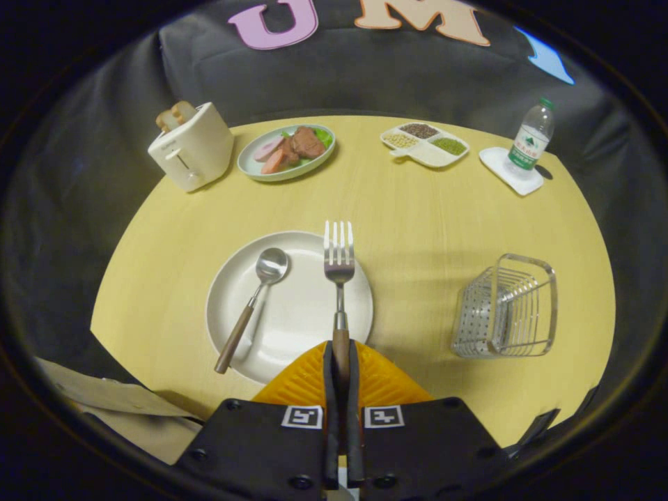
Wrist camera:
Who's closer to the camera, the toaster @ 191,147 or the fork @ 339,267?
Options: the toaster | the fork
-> the fork
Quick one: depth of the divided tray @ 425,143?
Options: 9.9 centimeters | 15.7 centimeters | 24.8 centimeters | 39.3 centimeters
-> 39.3 centimeters
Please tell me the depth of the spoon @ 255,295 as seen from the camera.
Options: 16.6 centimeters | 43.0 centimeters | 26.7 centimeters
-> 26.7 centimeters
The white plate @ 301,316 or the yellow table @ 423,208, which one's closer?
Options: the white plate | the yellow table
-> the white plate
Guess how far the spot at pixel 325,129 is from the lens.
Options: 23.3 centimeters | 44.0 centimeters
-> 44.0 centimeters
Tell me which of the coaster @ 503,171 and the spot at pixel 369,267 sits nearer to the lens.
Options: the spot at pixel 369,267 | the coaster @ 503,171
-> the spot at pixel 369,267
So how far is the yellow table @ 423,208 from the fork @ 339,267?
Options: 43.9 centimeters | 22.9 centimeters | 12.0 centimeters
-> 22.9 centimeters
